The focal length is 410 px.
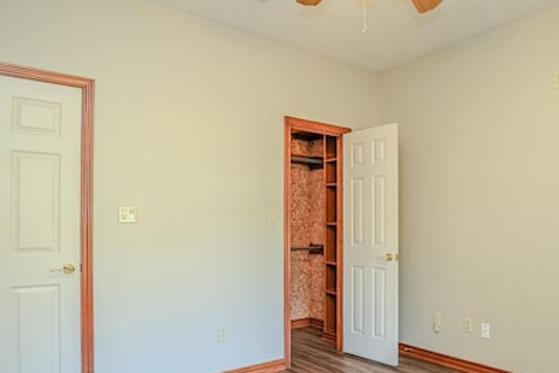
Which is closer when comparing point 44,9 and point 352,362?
point 44,9

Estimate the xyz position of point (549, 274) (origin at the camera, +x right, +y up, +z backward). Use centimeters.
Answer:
(206, -67, -286)

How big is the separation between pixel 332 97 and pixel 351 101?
0.26 m

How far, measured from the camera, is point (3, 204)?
110 inches

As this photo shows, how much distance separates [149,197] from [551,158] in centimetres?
303

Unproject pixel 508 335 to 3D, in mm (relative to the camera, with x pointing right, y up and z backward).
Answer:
(1871, -1212, -3060)

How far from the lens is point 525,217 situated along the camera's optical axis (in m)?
3.05

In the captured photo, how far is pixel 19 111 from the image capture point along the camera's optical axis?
288 cm

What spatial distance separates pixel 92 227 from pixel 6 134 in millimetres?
741

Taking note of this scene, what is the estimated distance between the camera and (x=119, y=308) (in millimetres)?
3005

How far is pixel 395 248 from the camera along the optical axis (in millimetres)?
3641

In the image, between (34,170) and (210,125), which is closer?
(34,170)

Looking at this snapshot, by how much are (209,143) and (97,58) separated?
0.93 m

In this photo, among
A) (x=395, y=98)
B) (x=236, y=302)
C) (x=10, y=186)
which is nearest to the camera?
(x=10, y=186)

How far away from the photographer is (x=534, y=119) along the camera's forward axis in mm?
3059

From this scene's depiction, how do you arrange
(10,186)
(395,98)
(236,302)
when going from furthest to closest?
(395,98), (236,302), (10,186)

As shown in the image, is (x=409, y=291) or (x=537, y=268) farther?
(x=409, y=291)

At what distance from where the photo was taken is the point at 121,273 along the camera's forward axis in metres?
3.04

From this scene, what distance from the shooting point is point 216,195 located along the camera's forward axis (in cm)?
347

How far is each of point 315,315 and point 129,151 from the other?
3.20 m

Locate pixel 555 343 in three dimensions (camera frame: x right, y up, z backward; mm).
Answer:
(2076, -1180, -2769)

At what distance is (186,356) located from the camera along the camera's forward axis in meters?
3.20

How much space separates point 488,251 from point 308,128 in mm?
2001
